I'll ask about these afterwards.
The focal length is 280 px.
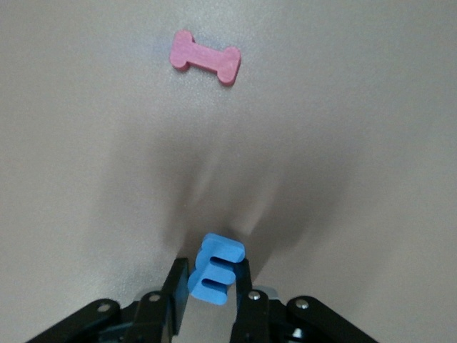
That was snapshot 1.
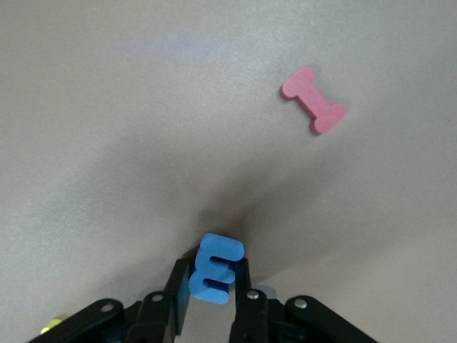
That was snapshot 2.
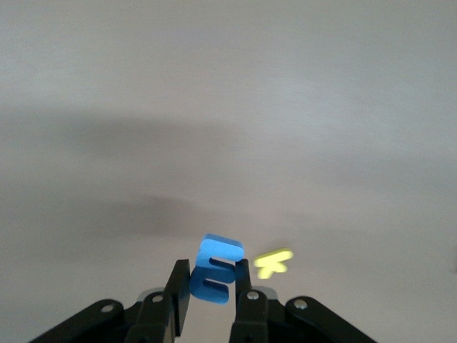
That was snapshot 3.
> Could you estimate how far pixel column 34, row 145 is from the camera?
24.0 cm
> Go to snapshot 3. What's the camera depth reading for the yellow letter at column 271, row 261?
26.5 cm
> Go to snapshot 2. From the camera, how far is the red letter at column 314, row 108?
13.3 cm
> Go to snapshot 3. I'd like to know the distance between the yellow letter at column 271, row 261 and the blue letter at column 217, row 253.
13.9 cm
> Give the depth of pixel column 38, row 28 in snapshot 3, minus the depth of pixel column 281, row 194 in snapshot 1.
7.4 cm
